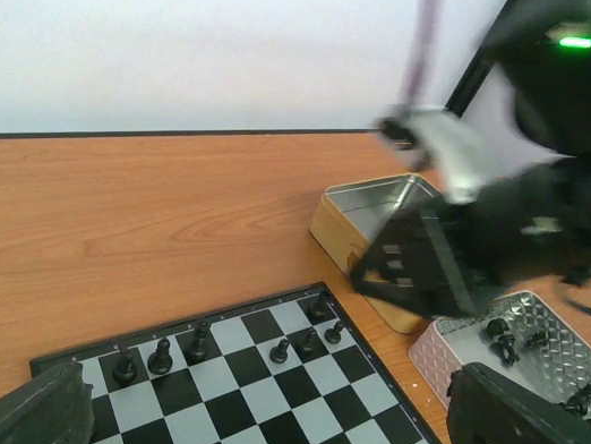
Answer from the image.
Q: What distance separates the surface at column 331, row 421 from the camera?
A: ~35.2 cm
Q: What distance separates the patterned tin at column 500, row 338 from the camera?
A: ~50.4 cm
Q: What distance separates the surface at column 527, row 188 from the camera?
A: ~21.5 cm
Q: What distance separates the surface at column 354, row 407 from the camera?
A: ~37.0 cm
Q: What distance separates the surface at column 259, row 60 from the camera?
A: ~65.0 cm
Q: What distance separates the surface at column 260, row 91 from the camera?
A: ~68.8 cm
